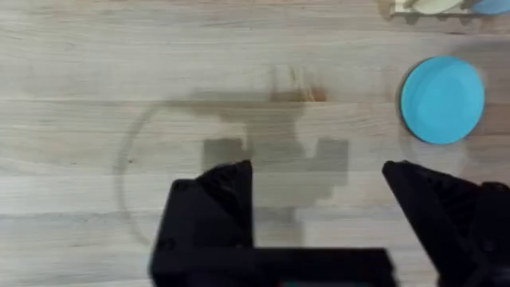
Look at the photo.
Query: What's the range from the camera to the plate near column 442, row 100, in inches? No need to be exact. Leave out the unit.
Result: 15
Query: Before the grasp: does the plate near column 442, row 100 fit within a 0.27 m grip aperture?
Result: yes
